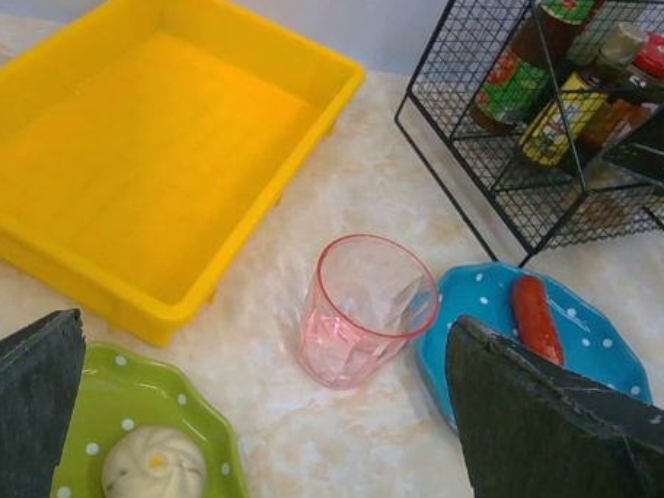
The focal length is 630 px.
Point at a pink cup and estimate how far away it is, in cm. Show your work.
Pixel: (373, 296)
Edges: (300, 352), (414, 255)
Size in pixels = sqrt((414 - 300)**2 + (352 - 255)**2) = 150 px
Actual size ~ 10.4 cm
Depth = focal length * actual size / size in pixels = 630 * 10.4 / 150 = 43.7 cm
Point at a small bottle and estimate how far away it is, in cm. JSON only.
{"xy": [584, 89], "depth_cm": 55.3}
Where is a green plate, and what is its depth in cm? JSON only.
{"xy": [137, 393], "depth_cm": 40.7}
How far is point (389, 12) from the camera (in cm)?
72.3
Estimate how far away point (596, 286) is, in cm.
59.3
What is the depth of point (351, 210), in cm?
58.3
